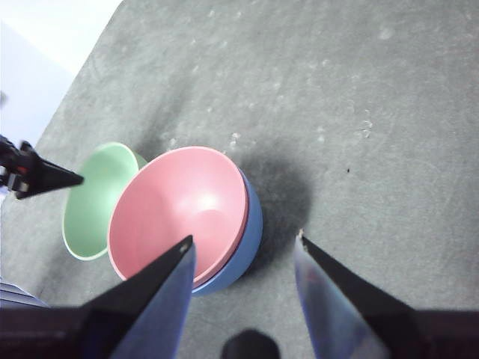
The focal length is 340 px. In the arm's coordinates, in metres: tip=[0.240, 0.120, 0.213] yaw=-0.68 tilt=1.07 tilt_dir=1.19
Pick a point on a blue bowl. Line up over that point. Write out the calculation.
Blue bowl: at (247, 237)
Spot straight below the gripper: (361, 338)
Offset right in the image ≈ -0.073 m
Offset up in the image ≈ 0.080 m
Image right, in the arm's axes = (cos(yaw), sin(yaw)) = (cos(-0.68), sin(-0.68)) = (0.778, -0.629)
Image up, in the arm's axes = (-sin(yaw), cos(yaw)) = (0.629, 0.778)
Move = offset right × image right + offset up × image up = -0.073 × (0.778, -0.629) + 0.080 × (0.629, 0.778) = (-0.006, 0.108) m
Target = tip + move = (0.240, 0.120) + (-0.006, 0.108) = (0.234, 0.228) m
Distance to move = √((-0.006)² + 0.108²) = 0.108 m
Lined up before the move (within 0.02 m)? 0.108 ≥ 0.02, so no
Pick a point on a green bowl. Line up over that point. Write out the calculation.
Green bowl: at (93, 198)
Spot straight below the gripper: (361, 338)
Offset right in the image ≈ -0.324 m
Offset up in the image ≈ 0.200 m
Image right, in the arm's axes = (cos(yaw), sin(yaw)) = (cos(-0.68), sin(-0.68)) = (0.778, -0.629)
Image up, in the arm's axes = (-sin(yaw), cos(yaw)) = (0.629, 0.778)
Move = offset right × image right + offset up × image up = -0.324 × (0.778, -0.629) + 0.200 × (0.629, 0.778) = (-0.126, 0.359) m
Target = tip + move = (0.240, 0.120) + (-0.126, 0.359) = (0.114, 0.479) m
Distance to move = √((-0.126)² + 0.359²) = 0.380 m
Lined up before the move (within 0.02 m)? 0.380 ≥ 0.02, so no
